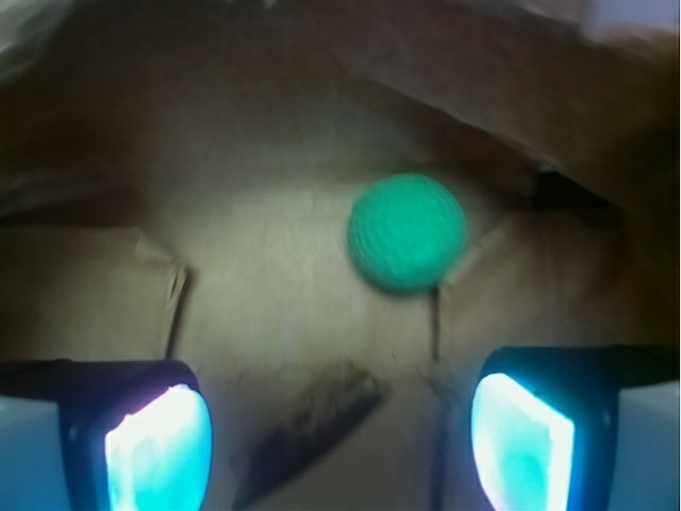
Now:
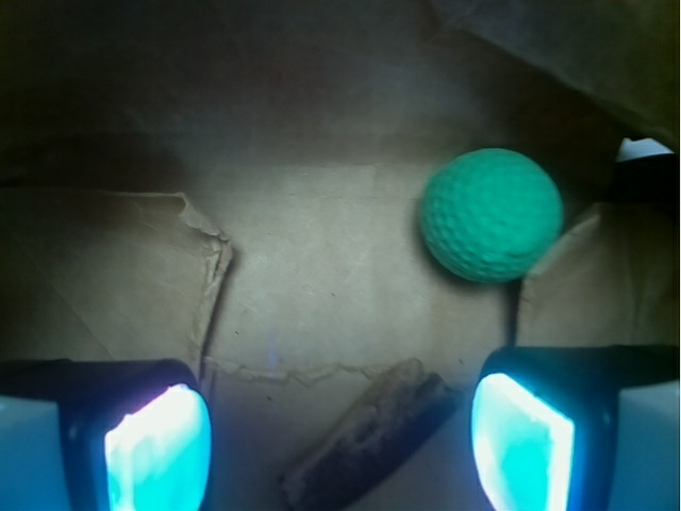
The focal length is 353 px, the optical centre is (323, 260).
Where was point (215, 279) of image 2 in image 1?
[173, 297]
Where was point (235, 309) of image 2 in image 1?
[195, 320]
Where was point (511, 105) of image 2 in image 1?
[430, 129]
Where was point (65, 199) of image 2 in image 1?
[44, 233]
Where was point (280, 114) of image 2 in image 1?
[223, 149]
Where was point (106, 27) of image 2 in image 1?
[59, 94]
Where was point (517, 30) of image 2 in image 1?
[408, 76]
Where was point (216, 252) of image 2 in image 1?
[173, 274]
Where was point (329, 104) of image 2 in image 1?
[265, 138]
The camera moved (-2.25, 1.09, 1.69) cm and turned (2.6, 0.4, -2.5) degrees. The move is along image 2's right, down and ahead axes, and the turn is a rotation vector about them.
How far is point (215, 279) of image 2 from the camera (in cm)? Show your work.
Match in image 1: (173, 297)
Lens distortion: small
Without the rotation = (173, 297) rotated by (-2.6, -0.4, 2.5) degrees = (167, 307)
Disparity in x = 167 - 215 = -48 px
Pixels from centre = 167 - 323 = -156 px
Depth = (focal length · move right - pixels from centre · move ahead) / disparity = (353 · (-2.25) - (-156) · 1.69) / (-48) = (-794.25 - (-263.64)) / (-48) = -530.61 / (-48) = 11.1 cm
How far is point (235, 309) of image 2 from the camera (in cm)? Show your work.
Match in image 1: (195, 320)
Lens distortion: small
Without the rotation = (195, 320) rotated by (-2.6, -0.4, 2.5) degrees = (188, 331)
Disparity in x = 188 - 235 = -47 px
Pixels from centre = 188 - 323 = -135 px
Depth = (focal length · move right - pixels from centre · move ahead) / disparity = (353 · (-2.25) - (-135) · 1.69) / (-47) = (-794.25 - (-228.15)) / (-47) = -566.1 / (-47) = 12.0 cm
